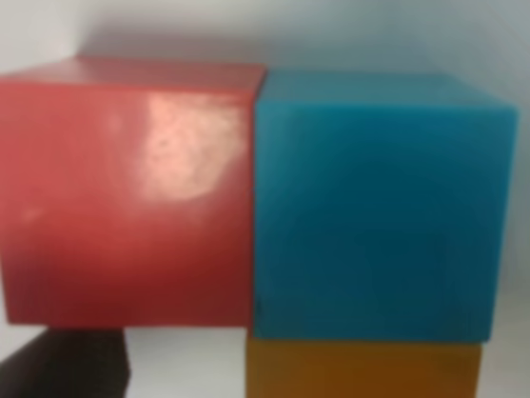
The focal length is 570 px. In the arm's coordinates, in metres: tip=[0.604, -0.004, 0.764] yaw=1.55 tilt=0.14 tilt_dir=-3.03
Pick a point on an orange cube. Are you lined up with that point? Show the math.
Orange cube: at (362, 370)
Going straight down, the gripper lands at: (324, 320)
Error right in the picture ~ 0.007 m
Error up in the picture ~ -0.002 m
Picture right, in the arm's axes = (cos(yaw), sin(yaw)) = (cos(1.55), sin(1.55)) = (0.021, 1.000)
Picture up, in the arm's axes = (-sin(yaw), cos(yaw)) = (-1.000, 0.021)
Move = error right * picture right + error up * picture up = 0.007 * (0.021, 1.000) + (-0.002) * (-1.000, 0.021) = (0.002, 0.007) m
Target = tip + move = (0.604, -0.004) + (0.002, 0.007) = (0.606, 0.003) m
Length of the move = sqrt(0.002**2 + 0.007**2) = 0.007 m
Lined up (within 0.02 m)? 0.007 < 0.02, so yes
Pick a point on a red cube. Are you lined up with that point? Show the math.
Red cube: at (128, 192)
Going straight down, the gripper lands at: (324, 320)
Error right in the picture ~ -0.033 m
Error up in the picture ~ 0.033 m
Picture right, in the arm's axes = (cos(yaw), sin(yaw)) = (cos(1.55), sin(1.55)) = (0.021, 1.000)
Picture up, in the arm's axes = (-sin(yaw), cos(yaw)) = (-1.000, 0.021)
Move = error right * picture right + error up * picture up = -0.033 * (0.021, 1.000) + 0.033 * (-1.000, 0.021) = (-0.034, -0.032) m
Target = tip + move = (0.604, -0.004) + (-0.034, -0.032) = (0.570, -0.036) m
Length of the move = sqrt((-0.034)**2 + (-0.032)**2) = 0.047 m
Lined up (within 0.02 m)? 0.047 >= 0.02, so no
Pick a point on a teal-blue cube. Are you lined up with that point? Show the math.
Teal-blue cube: at (376, 208)
Going straight down, the gripper lands at: (324, 320)
Error right in the picture ~ 0.008 m
Error up in the picture ~ 0.030 m
Picture right, in the arm's axes = (cos(yaw), sin(yaw)) = (cos(1.55), sin(1.55)) = (0.021, 1.000)
Picture up, in the arm's axes = (-sin(yaw), cos(yaw)) = (-1.000, 0.021)
Move = error right * picture right + error up * picture up = 0.008 * (0.021, 1.000) + 0.030 * (-1.000, 0.021) = (-0.030, 0.009) m
Target = tip + move = (0.604, -0.004) + (-0.030, 0.009) = (0.574, 0.005) m
Length of the move = sqrt((-0.030)**2 + 0.009**2) = 0.031 m
Lined up (within 0.02 m)? 0.031 >= 0.02, so no
